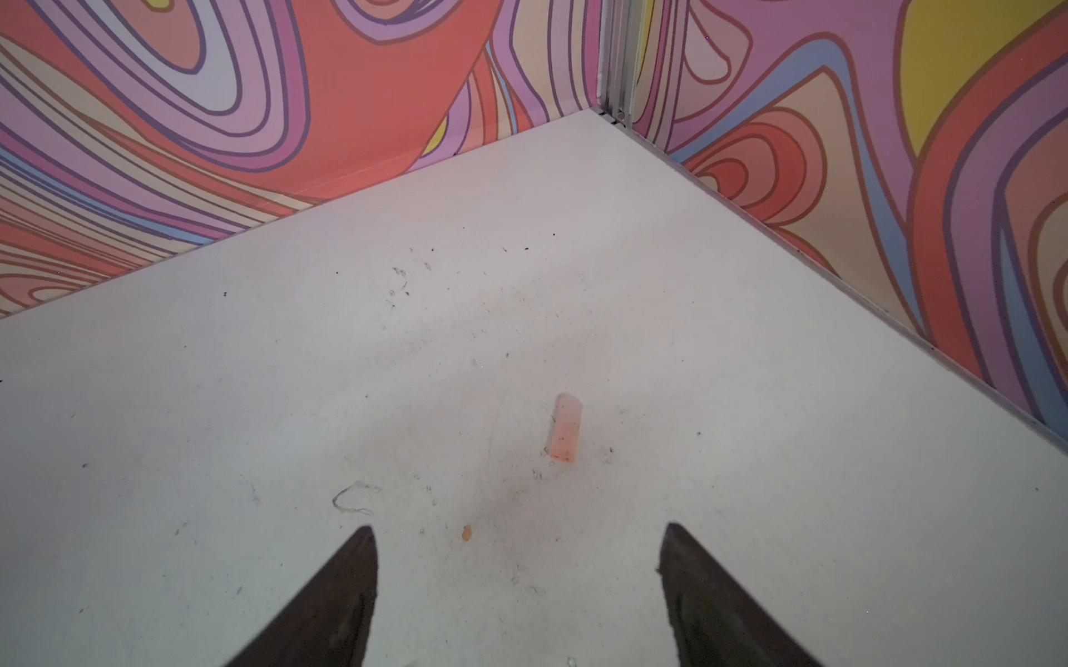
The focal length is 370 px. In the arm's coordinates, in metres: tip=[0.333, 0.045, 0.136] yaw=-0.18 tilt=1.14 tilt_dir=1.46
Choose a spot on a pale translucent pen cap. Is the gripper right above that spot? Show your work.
Pale translucent pen cap: pixel (566, 427)
Spot straight below the gripper: (541, 599)
Gap right in the picture ≈ 0.021 m
Gap up in the picture ≈ 0.086 m
Picture right, in the arm's axes = (cos(yaw), sin(yaw)) = (cos(-0.18), sin(-0.18)) = (0.984, -0.179)
Picture up, in the arm's axes = (-sin(yaw), cos(yaw)) = (0.179, 0.984)
Move = gap right × picture right + gap up × picture up = 0.021 × (0.984, -0.179) + 0.086 × (0.179, 0.984) = (0.036, 0.081) m
Target = tip + move = (0.333, 0.045) + (0.036, 0.081) = (0.369, 0.126) m
Distance to move = √(0.036² + 0.081²) = 0.089 m
Lined up (within 0.02 m)? 0.089 ≥ 0.02, so no
